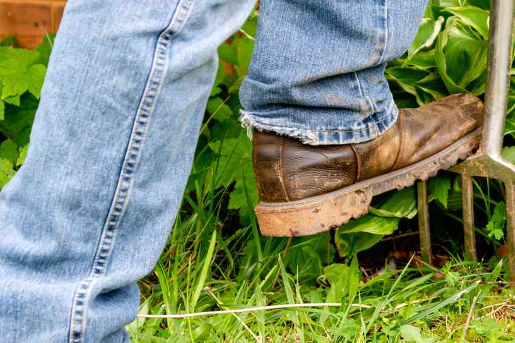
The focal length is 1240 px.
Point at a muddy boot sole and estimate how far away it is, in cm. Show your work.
Pixel: (355, 195)
Endpoints: (261, 231), (478, 147)
Span in the image = √((478 − 261)² + (231 − 147)²) = 233 px
Actual span ≈ 32.2 cm
Depth = focal length × actual span ÷ span in the image = 1240 × 32.2 ÷ 233 = 171.4 cm
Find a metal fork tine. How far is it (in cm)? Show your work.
Pixel: (512, 228)
Endpoints: (509, 181), (514, 280)
Span in the image = √((514 − 509)² + (280 − 181)²) = 99 px
Actual span ≈ 14.5 cm
Depth = focal length × actual span ÷ span in the image = 1240 × 14.5 ÷ 99 = 181.6 cm
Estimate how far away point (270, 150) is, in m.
1.666
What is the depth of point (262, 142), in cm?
167.1
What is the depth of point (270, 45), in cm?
160.6
